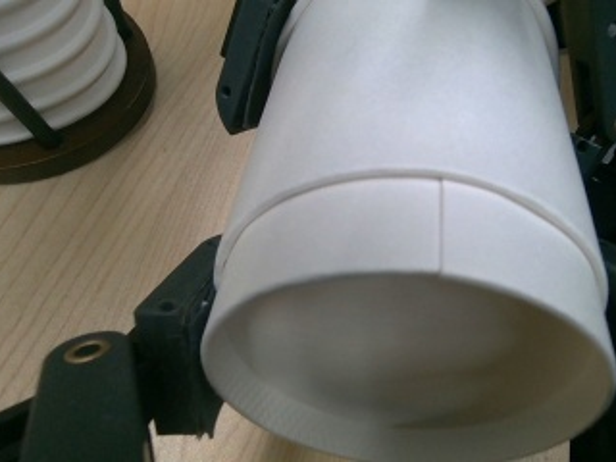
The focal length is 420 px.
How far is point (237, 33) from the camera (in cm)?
10.9
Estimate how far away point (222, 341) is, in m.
0.07
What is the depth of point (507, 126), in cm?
6.4
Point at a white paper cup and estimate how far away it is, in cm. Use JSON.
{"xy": [409, 341], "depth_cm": 7.2}
